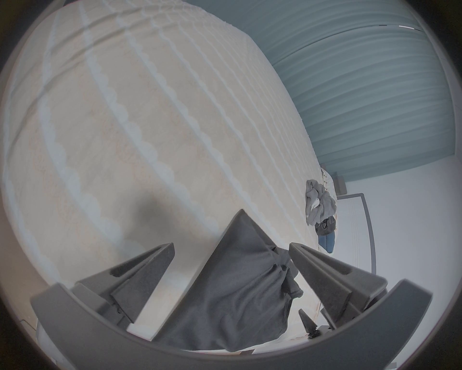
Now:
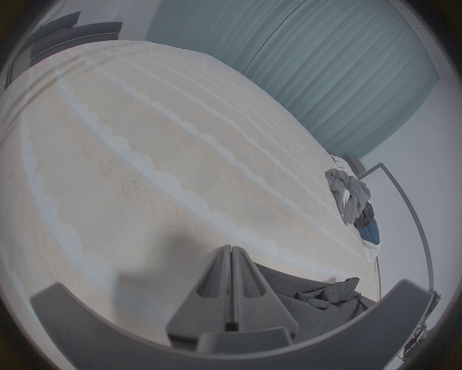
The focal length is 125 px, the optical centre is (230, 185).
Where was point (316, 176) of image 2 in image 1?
[297, 180]
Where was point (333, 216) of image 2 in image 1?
[299, 212]
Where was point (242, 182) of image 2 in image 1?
[250, 167]
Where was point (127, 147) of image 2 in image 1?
[198, 127]
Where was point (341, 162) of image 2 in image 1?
[327, 178]
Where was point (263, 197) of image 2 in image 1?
[258, 180]
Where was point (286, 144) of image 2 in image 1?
[284, 149]
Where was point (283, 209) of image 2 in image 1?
[267, 191]
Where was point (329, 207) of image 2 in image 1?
[298, 205]
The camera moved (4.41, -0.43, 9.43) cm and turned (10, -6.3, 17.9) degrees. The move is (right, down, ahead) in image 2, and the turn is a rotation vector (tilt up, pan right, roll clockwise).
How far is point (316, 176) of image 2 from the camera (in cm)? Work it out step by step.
Same point in image 1: (297, 180)
Lens distortion: too large to triangulate
Estimated depth ≈ 32.2 cm
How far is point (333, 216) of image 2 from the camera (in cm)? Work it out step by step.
Same point in image 1: (299, 212)
Lens distortion: too large to triangulate
Estimated depth ≈ 26.0 cm
